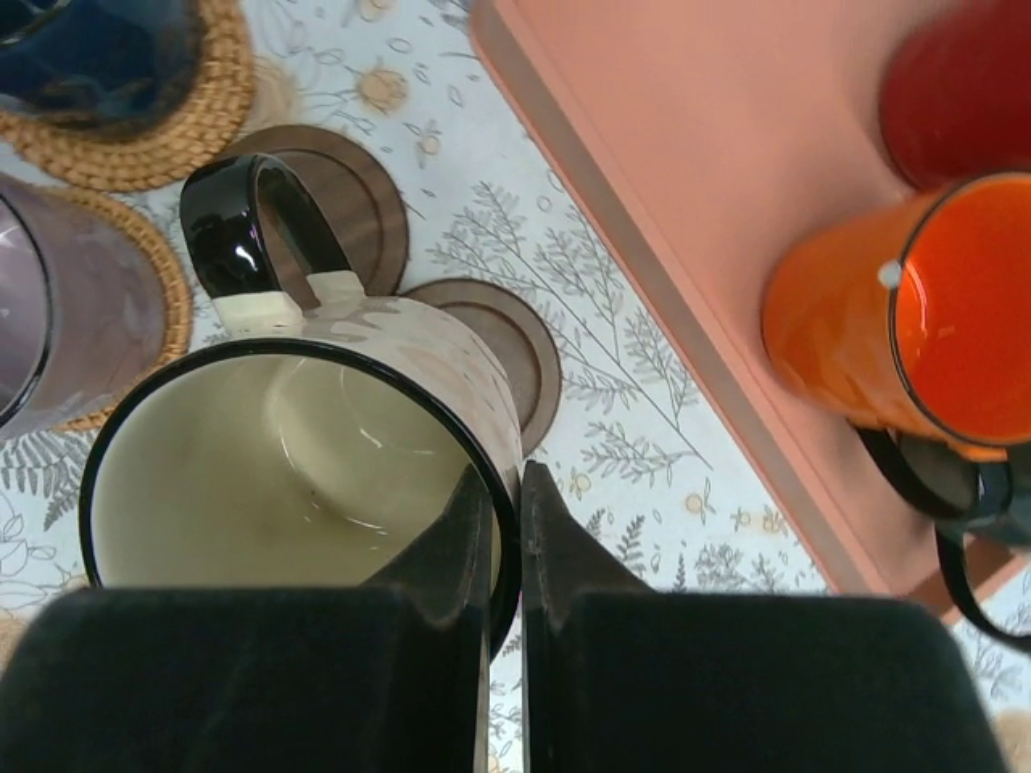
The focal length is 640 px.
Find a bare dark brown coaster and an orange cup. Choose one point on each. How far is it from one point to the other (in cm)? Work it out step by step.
Bare dark brown coaster: pixel (503, 321), depth ≈ 27.8 cm
Orange cup: pixel (939, 314), depth ≈ 27.0 cm
Gap in the image plane ≈ 18.8 cm
Depth gap = 27.8 - 27.0 = 0.8 cm
Straight-line distance = √(gap in the image plane² + depth gap²) = √(18.8² + 0.8²) = 18.8 cm
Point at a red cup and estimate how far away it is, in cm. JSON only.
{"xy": [957, 81], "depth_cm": 23.3}
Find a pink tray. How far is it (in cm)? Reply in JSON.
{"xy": [706, 128], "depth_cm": 27.1}
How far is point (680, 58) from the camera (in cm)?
26.7
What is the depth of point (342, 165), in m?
0.263
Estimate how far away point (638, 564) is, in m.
0.303
